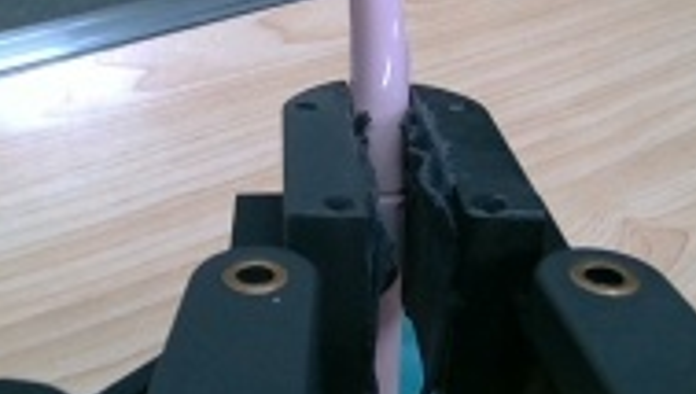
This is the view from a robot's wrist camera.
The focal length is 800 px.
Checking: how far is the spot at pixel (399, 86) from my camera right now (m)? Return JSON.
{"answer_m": 0.099}

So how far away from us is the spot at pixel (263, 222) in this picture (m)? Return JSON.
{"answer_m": 0.088}

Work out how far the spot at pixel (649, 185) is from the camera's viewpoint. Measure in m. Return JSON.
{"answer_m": 0.368}

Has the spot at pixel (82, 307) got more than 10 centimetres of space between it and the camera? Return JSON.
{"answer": true}

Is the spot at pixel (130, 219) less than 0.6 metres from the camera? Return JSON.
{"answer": true}

